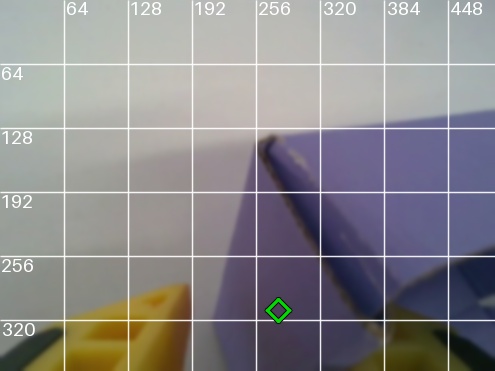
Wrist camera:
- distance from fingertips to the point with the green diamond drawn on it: 2 cm.
